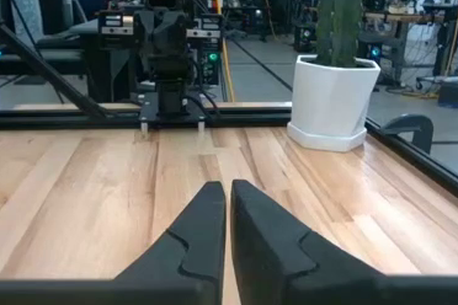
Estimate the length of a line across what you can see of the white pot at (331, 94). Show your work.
Physical size ≈ 13.6 cm
Edge pixels: (327, 149), (338, 67)
Size in the image = √((338 − 327)² + (149 − 67)²) = 83 px
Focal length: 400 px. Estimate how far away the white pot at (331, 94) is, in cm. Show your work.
Depth = focal length × physical size / size in the image = 400 × 13.6 / 83 = 65.5 cm
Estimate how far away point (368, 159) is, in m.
0.63
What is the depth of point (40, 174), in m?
0.57
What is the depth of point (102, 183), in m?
0.55
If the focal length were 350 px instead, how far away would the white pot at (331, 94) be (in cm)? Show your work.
Depth = focal length × physical size / size in the image = 350 × 13.6 / 83 = 57.3 cm
